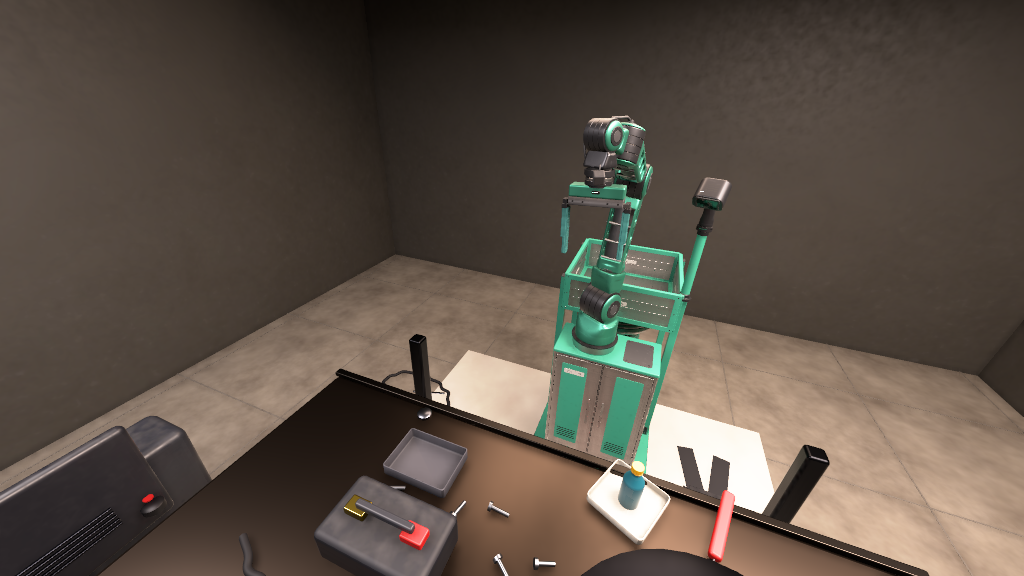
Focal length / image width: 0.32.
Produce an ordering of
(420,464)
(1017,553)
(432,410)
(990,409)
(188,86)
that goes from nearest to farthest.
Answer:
(420,464) → (432,410) → (1017,553) → (188,86) → (990,409)

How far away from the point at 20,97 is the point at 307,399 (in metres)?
1.83

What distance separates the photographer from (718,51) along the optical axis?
236.1cm

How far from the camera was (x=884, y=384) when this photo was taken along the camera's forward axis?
8.111 ft

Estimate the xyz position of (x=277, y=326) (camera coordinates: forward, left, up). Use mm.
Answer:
(2812, 1814, -298)

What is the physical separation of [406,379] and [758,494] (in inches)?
78.70

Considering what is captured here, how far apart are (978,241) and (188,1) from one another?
4.90 meters

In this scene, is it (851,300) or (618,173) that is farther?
(851,300)

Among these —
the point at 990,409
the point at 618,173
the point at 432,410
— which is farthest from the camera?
the point at 990,409

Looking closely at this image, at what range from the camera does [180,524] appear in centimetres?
82.0

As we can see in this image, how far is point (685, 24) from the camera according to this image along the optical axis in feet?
7.76

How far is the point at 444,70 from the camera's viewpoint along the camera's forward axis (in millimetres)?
3060

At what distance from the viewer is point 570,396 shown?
150.8 centimetres

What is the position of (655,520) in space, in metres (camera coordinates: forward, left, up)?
(0.840, -0.332, -0.537)

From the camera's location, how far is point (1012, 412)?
2.28 meters

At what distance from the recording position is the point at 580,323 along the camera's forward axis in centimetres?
141.2

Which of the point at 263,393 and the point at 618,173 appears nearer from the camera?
the point at 618,173

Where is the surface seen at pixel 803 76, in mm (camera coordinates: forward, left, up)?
(2262, -1814, 1316)

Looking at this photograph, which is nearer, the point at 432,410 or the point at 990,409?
the point at 432,410

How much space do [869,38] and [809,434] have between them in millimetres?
2300

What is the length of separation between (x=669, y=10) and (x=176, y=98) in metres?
3.02

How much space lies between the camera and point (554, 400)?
1553 millimetres

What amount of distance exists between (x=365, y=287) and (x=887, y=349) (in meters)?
4.28
